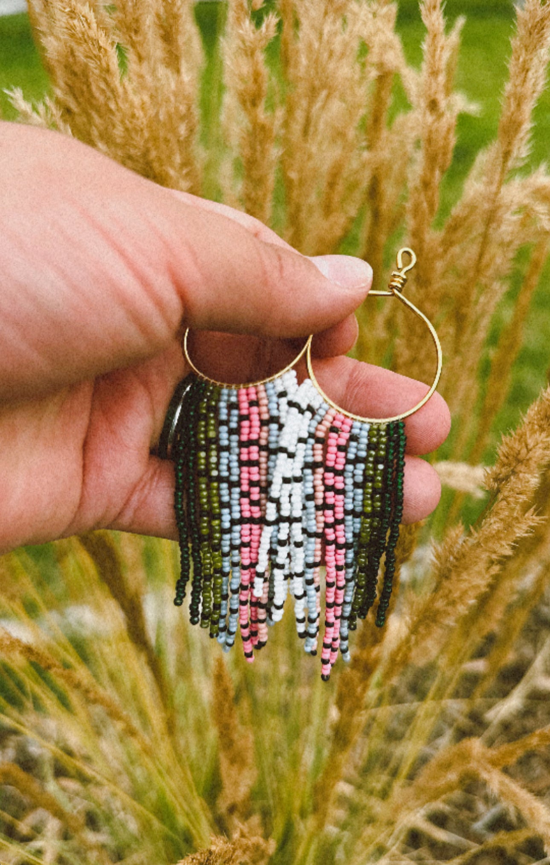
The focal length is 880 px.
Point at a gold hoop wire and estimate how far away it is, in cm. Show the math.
Position in the image: (396, 293)
Endpoints: (361, 420), (415, 255)
Apparent span = √((415 - 361)² + (420 - 255)²) = 174 px
Real span ≈ 3.7 cm
Distance from the camera = focal length · real span / apparent span = 880 · 3.7 / 174 = 18.7 cm
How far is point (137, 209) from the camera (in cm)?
16.9
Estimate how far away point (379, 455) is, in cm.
18.9
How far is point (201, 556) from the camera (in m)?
0.19
